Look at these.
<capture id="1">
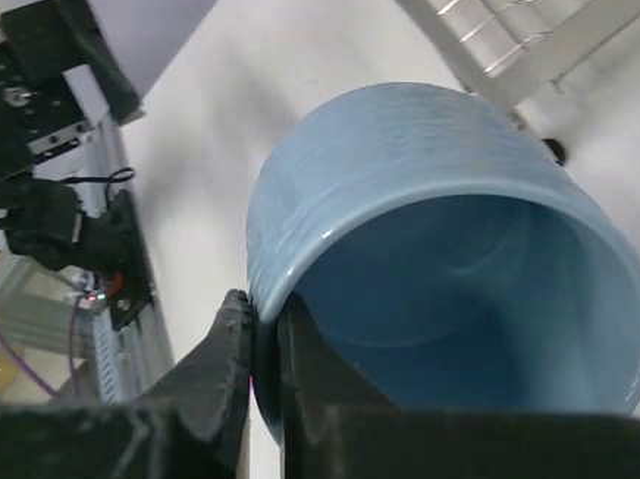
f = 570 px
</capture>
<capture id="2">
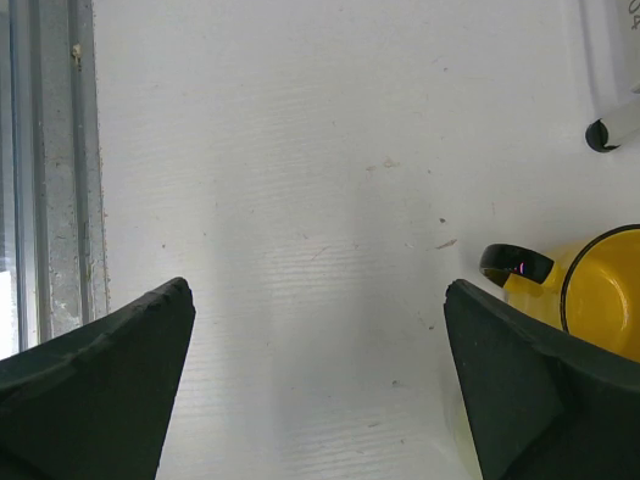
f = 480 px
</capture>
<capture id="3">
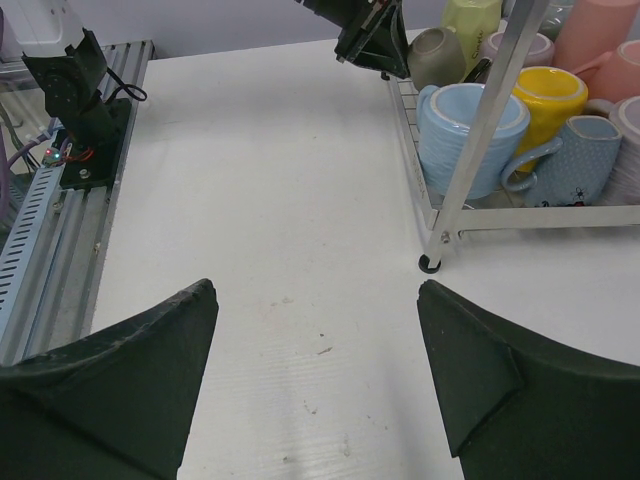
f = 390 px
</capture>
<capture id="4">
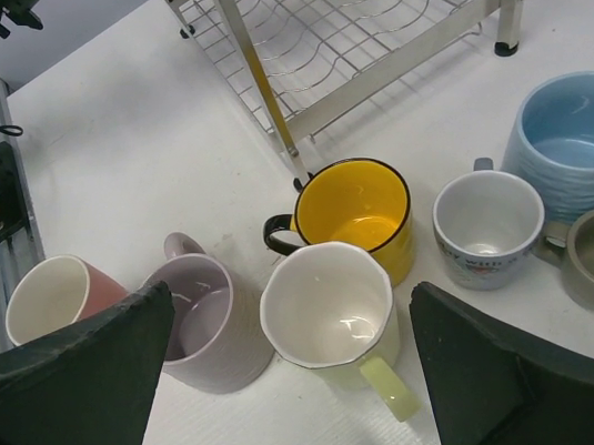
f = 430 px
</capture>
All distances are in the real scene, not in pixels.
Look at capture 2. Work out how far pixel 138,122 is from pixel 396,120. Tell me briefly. Roughly 18.4 centimeters.
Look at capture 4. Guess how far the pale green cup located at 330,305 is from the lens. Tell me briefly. Depth: 33.3 centimeters.
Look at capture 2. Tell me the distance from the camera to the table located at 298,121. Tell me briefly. Roughly 33.5 centimeters from the viewpoint.
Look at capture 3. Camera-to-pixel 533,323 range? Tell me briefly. 38.2 centimeters.
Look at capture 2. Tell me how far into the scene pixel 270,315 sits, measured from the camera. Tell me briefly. 31.8 centimeters or so.
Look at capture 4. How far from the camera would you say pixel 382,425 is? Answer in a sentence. I'd estimate 31.7 centimeters.
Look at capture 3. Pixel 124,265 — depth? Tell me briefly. Looks like 44.2 centimeters.
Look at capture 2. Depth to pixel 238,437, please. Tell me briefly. Around 30.8 centimeters.
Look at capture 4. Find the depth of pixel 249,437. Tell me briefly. Looks like 34.1 centimeters.
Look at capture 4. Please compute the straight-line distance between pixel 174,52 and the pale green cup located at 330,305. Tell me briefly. Best guess: 51.0 centimeters.
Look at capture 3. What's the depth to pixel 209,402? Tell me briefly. Around 34.7 centimeters.
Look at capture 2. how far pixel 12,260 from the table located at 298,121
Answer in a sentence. It's about 22.2 centimeters.
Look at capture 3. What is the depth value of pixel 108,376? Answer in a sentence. I'd say 7.4 centimeters.
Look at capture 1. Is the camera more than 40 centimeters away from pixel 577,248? No
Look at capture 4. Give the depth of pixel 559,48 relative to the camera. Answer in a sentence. I'd say 45.0 centimeters.
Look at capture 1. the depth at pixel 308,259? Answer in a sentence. It's roughly 11.7 centimeters from the lens.
